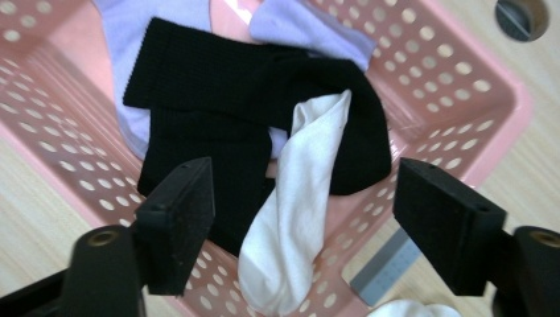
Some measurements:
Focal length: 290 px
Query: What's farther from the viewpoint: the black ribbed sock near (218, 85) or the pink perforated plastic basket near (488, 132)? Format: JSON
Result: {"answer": "black ribbed sock"}
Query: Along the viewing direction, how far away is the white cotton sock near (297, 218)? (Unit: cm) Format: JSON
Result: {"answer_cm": 18.7}
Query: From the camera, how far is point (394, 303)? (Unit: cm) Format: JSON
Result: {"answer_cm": 22.5}
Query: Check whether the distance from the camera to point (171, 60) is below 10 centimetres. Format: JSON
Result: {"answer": false}
